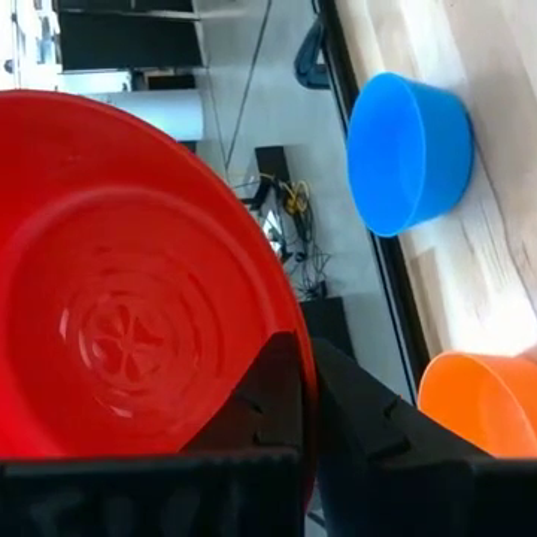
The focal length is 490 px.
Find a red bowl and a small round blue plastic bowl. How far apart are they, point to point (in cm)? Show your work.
Red bowl: pixel (45, 300), depth ≈ 14.2 cm
Small round blue plastic bowl: pixel (410, 151), depth ≈ 39.2 cm
Gap in the image plane ≈ 21.3 cm
Depth gap = 39.2 - 14.2 = 25.0 cm
Total distance = √(gap in the image plane² + depth gap²) = √(21.3² + 25.0²) = 32.8 cm
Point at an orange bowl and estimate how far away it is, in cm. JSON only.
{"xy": [492, 397], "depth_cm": 32.9}
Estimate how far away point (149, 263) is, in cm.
13.5
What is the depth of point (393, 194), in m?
0.40
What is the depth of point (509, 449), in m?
0.32
